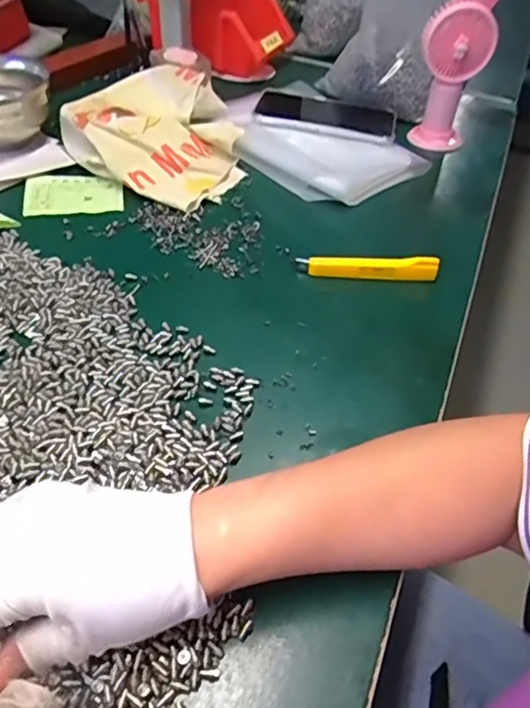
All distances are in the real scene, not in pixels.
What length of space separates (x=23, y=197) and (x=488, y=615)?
0.597m

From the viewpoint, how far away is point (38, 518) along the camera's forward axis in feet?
0.936

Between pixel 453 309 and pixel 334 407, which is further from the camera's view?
pixel 453 309

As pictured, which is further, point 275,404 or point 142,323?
point 142,323

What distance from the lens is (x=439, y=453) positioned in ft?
1.027

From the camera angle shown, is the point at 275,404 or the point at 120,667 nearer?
the point at 120,667

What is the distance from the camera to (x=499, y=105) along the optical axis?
0.784 meters

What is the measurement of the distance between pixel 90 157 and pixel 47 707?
1.687 feet

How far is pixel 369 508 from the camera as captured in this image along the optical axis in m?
0.293

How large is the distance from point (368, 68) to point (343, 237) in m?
0.241

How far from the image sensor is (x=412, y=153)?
65.9 cm

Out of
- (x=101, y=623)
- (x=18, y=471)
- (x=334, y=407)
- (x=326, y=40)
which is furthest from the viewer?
(x=326, y=40)

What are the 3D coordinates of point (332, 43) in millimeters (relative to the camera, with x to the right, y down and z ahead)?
(105, -480, 891)

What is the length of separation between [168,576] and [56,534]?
0.062m

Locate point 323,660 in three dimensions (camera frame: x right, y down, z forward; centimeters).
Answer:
(3.0, 15.8, 28.6)

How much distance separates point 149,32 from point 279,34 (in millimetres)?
189

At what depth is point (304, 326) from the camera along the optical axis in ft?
1.492

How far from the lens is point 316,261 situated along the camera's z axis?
1.649 feet

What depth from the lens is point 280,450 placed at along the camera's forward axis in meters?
0.377

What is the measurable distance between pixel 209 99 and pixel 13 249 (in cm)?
29.7

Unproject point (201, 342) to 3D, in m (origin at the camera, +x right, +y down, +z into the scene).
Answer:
(-0.049, -0.009, 0.441)

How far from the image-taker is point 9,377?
1.333 ft

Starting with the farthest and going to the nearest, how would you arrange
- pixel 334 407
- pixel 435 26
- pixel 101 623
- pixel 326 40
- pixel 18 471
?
pixel 326 40
pixel 435 26
pixel 334 407
pixel 18 471
pixel 101 623
